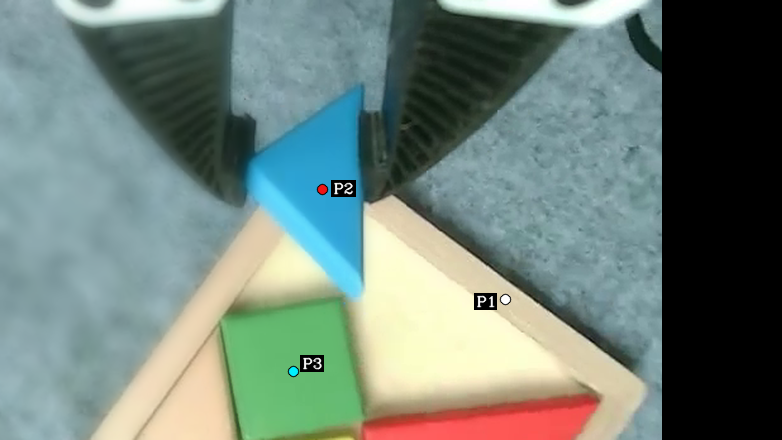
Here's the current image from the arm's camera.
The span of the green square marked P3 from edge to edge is 36mm.
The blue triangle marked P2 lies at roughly 112mm from the camera.
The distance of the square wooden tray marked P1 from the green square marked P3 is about 64mm.
